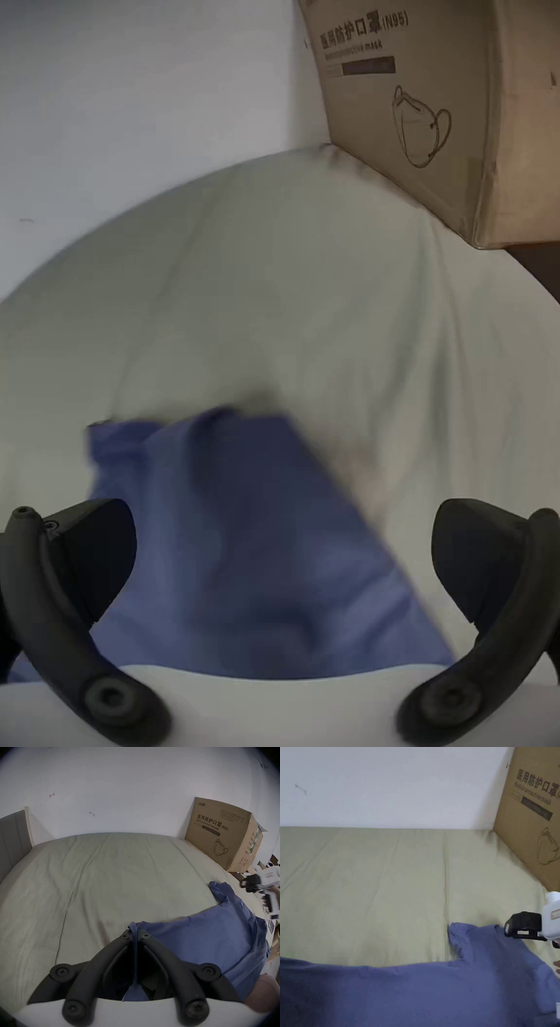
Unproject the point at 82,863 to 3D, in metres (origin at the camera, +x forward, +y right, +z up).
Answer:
(0.373, -0.235, 0.096)

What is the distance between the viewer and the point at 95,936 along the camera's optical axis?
188 mm

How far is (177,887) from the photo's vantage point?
0.345 m

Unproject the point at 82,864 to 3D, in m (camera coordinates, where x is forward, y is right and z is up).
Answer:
(0.369, -0.231, 0.092)

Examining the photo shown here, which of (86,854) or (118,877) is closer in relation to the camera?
(118,877)

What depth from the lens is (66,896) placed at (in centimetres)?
24.6

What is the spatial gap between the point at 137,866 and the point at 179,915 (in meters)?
0.242

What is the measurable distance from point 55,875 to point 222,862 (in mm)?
1014

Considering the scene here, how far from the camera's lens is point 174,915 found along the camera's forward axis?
260 millimetres

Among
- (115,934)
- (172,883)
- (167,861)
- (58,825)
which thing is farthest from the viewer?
(58,825)

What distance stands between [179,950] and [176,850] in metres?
0.608

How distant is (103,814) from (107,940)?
848 millimetres

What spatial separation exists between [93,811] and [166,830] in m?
0.683

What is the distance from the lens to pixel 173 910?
27.0cm

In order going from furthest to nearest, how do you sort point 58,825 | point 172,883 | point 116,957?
point 58,825, point 172,883, point 116,957

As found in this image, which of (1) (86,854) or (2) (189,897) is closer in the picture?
(2) (189,897)

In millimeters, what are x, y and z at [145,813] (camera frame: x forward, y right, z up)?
(738, 53, 622)

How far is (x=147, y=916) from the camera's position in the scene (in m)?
0.248

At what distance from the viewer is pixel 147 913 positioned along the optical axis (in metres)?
0.254

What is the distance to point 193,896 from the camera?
325mm

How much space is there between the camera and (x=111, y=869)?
364mm

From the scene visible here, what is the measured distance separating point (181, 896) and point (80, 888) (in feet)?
1.038

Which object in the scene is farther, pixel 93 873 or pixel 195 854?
pixel 195 854
